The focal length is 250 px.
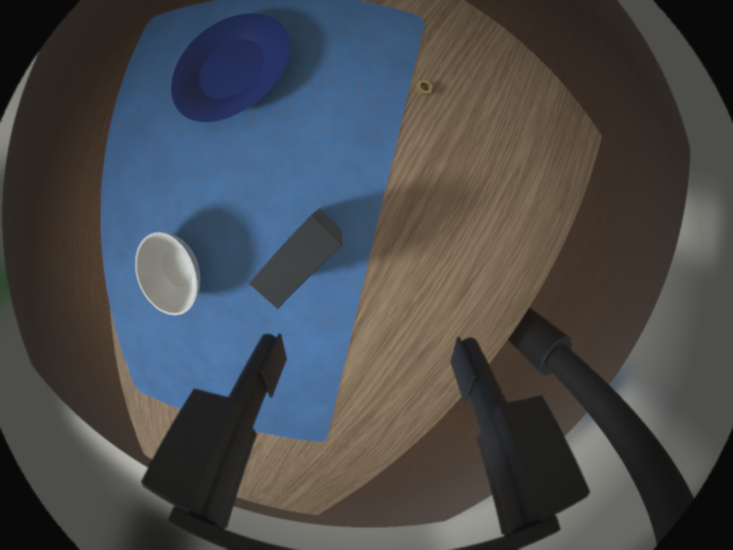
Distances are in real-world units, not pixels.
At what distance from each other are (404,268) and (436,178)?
10.8 cm

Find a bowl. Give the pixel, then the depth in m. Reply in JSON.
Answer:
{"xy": [167, 273], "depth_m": 0.243}

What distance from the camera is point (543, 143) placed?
241 mm

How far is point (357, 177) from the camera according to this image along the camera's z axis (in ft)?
0.789

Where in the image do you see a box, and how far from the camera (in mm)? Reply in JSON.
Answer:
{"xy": [297, 259], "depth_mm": 189}

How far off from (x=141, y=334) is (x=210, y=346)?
0.472 ft

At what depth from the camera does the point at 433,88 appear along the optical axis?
0.698 ft

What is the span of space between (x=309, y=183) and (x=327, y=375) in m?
0.246

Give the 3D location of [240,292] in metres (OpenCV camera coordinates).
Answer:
(-0.150, 0.021, 0.267)

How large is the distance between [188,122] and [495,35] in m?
0.404

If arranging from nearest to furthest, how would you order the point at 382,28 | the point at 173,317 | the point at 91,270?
the point at 382,28 → the point at 173,317 → the point at 91,270

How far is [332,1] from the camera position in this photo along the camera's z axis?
159mm

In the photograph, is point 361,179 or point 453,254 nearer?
point 361,179

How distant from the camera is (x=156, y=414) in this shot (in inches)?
13.06

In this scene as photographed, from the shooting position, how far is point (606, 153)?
1060 millimetres

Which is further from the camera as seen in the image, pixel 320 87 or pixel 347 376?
pixel 347 376

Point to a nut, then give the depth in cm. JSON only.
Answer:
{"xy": [426, 85], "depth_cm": 20.8}

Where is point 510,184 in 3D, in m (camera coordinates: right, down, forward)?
(0.180, -0.113, 0.258)

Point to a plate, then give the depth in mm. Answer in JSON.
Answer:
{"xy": [229, 67], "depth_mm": 175}

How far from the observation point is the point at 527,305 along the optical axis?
0.321 m

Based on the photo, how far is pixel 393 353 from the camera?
0.318 metres
